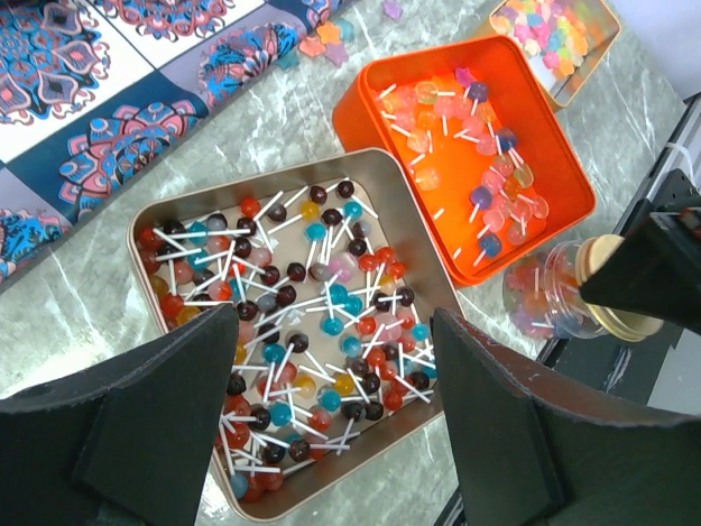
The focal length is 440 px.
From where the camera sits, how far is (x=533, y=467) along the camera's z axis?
69mm

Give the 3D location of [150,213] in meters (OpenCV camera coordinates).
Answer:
(-0.111, -0.027, 0.244)

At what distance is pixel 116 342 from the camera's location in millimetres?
265

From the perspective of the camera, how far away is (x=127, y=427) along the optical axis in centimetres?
7.8

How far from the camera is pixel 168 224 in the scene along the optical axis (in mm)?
279

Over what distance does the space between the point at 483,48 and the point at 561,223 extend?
0.181 m

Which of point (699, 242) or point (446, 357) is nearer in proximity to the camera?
point (446, 357)

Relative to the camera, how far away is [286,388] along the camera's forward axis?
292mm

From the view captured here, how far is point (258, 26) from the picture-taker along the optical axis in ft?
1.141

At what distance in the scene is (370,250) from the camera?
0.344 metres

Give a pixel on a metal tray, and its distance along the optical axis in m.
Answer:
[415, 240], 0.323 m

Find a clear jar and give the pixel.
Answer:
[544,296]

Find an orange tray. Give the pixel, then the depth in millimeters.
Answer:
(353, 117), 335 millimeters

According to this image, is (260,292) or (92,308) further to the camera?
(260,292)

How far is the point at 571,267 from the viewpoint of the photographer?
35.3 centimetres

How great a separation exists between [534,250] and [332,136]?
216 mm

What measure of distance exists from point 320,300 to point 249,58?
187mm

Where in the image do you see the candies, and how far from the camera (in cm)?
(298, 343), 29.7 cm

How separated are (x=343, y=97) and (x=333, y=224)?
10.2 cm

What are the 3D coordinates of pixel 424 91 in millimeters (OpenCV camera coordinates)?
(69, -159, 406)

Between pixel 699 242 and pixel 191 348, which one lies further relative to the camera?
pixel 699 242
